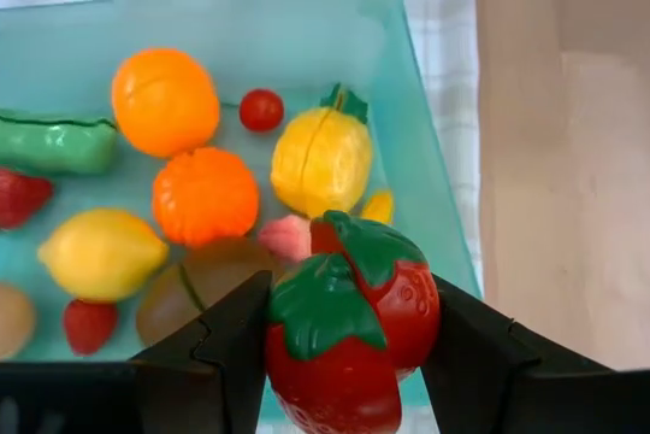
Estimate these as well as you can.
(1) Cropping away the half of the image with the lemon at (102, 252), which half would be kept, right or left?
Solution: right
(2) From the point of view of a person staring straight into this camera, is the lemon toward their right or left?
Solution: right
